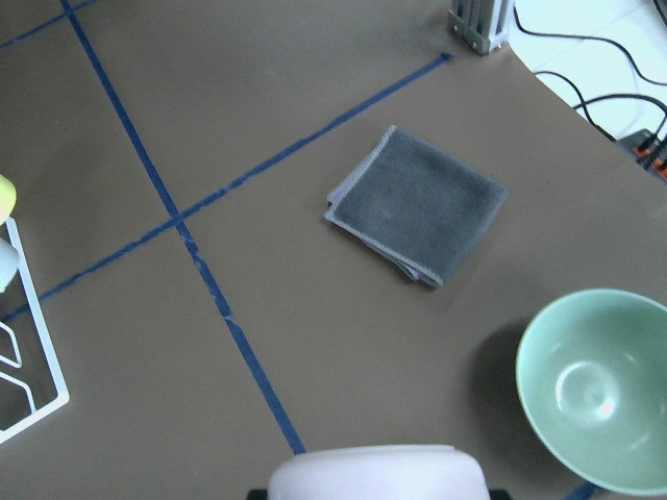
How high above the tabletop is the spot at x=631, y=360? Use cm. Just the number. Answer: 2.2
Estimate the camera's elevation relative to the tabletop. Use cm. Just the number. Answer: 41.2
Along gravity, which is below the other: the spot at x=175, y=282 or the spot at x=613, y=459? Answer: spot at x=175, y=282
